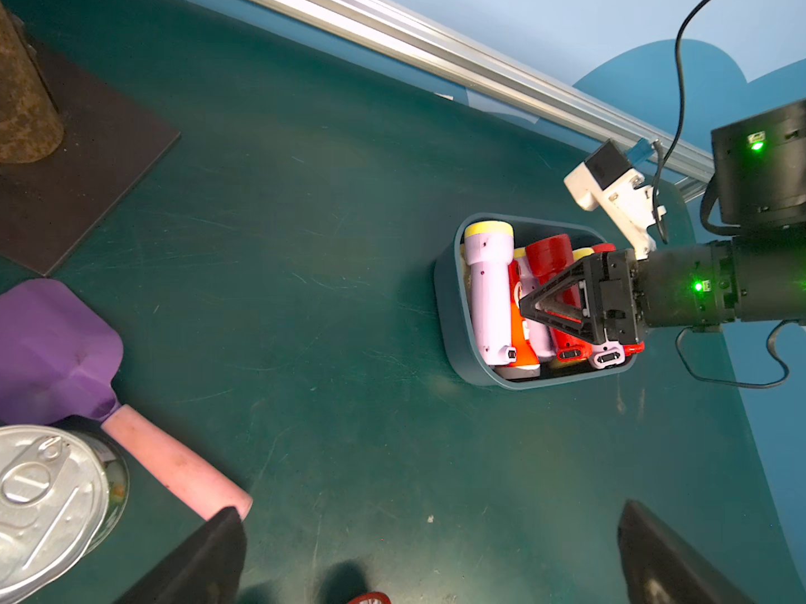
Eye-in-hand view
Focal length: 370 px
Suppose a robot must pull the pink handle, not push it, so it lines up with the image centre. Which side of the pink handle should the gripper hold, right or left?
Right.
Which direction in the camera image, right or left, would you advise sending the gripper so it ends up farther from the pink handle?
Right.
